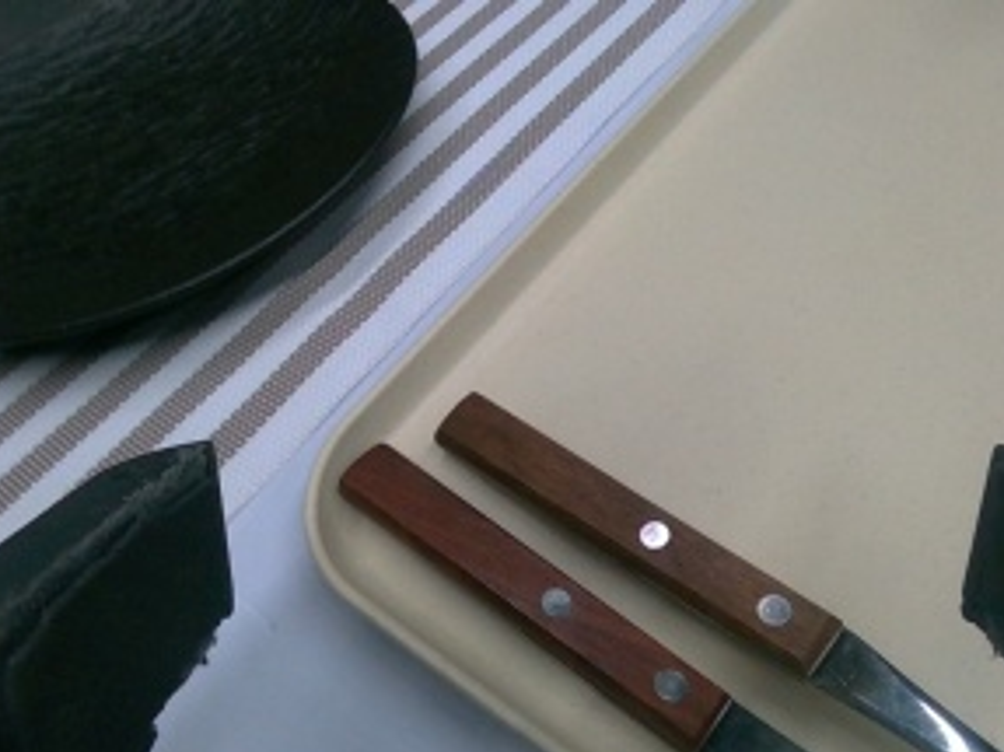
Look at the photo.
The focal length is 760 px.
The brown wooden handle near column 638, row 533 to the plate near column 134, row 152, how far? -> 24.6 cm
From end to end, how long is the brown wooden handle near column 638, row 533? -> 9.5 cm
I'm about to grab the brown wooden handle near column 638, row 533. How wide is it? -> 1.3 cm
